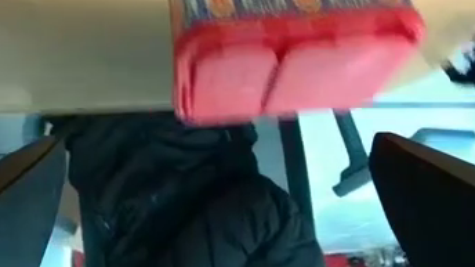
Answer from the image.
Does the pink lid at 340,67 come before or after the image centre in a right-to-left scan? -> before
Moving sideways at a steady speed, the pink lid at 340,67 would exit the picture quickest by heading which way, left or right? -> right
